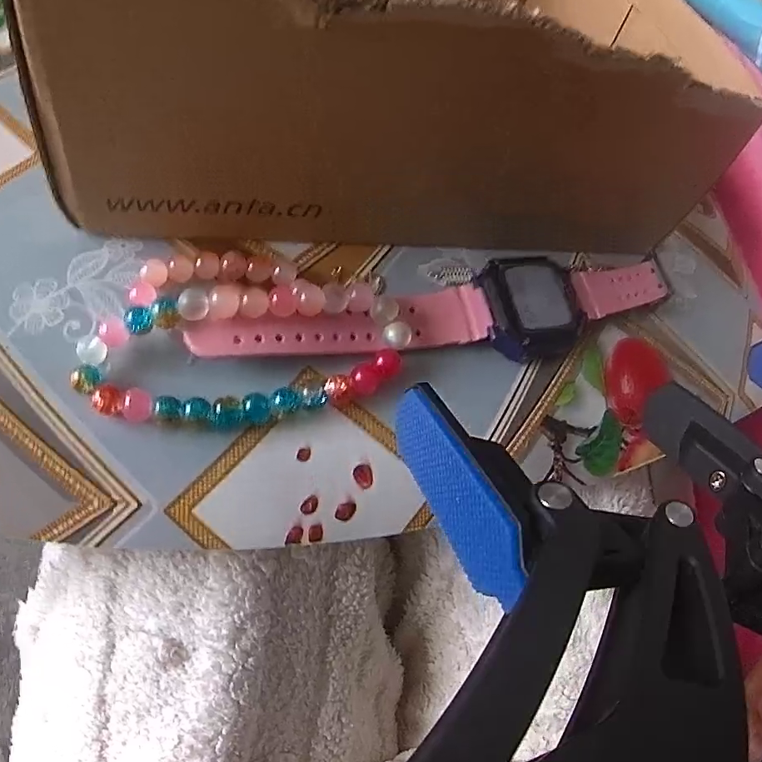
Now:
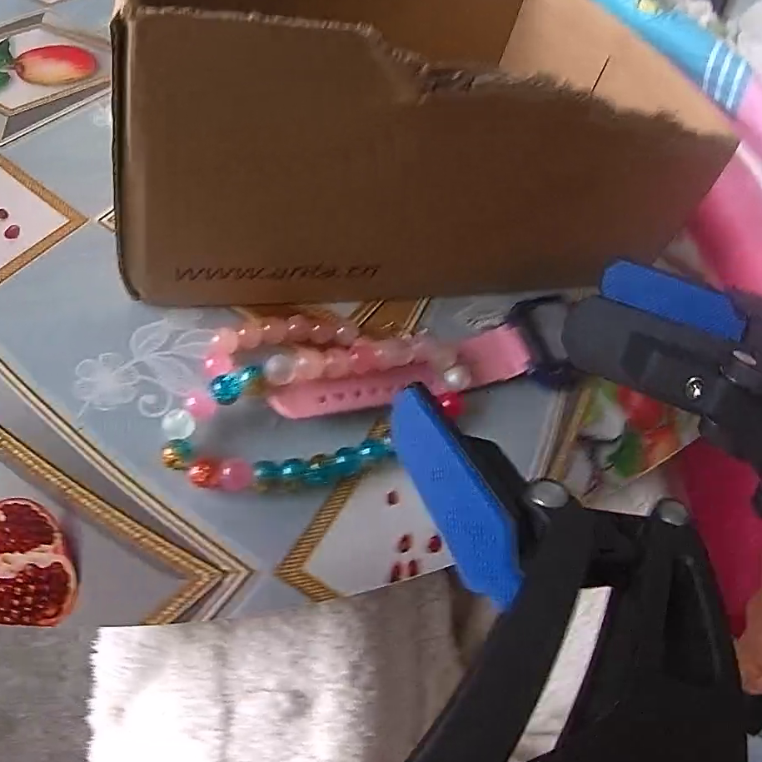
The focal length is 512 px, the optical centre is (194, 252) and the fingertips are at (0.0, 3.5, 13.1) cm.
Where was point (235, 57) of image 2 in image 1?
out of view
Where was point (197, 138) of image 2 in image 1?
[96, 71]
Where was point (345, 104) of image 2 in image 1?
[240, 32]
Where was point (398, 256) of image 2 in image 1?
[344, 198]
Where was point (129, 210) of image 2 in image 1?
[49, 141]
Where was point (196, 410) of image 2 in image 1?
[109, 338]
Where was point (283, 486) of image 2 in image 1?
[185, 424]
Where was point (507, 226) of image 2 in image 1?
[475, 174]
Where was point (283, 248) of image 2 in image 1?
[213, 182]
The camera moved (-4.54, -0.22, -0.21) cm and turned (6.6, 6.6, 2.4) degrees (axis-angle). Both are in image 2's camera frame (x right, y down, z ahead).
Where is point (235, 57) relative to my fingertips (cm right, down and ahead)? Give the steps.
Match in image 1: out of view, so can't triangulate
Depth ≈ 11.5 cm
Right of the camera ≈ 1.0 cm
Down from the camera ≈ -4.6 cm
From the fingertips = (right, down, depth) − fingertips = (1.0, -4.6, 11.5) − (0.0, 3.5, 13.1) = (1.0, -8.1, -1.6) cm
Would closing now pinch that exact spot? no
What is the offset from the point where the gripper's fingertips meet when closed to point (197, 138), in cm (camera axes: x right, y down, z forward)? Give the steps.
Match in image 1: (96, 71)
Lens distortion: small
Without the rotation = (96, 71) rotated by (-6.6, -6.6, -2.4) degrees = (31, 136)
Parallax in x = 31 − 197 = -166 px
Pixels from centre = 31 − 194 = -163 px
Depth = (focal length × move right − pixels from centre × move ahead) ÷ parallax = (512 × (-4.54) − (-163) × (-0.21)) ÷ (-166) = (-2324.48 − 34.23) ÷ (-166) = -2358.71 ÷ (-166) = 14.2 cm
Right of the camera = (x − centre x) × depth ÷ focal length = (197 − 194) × 14.2 ÷ 512 = 0.1 cm
Down from the camera = (y − centre y) × depth ÷ focal length = (138 − 252) × 14.2 ÷ 512 = -3.2 cm
From the fingertips = (right, down, depth) − fingertips = (0.1, -3.2, 14.2) − (0.0, 3.5, 13.1) = (0.1, -6.7, 1.1) cm
Would closing now pinch that exact spot? no
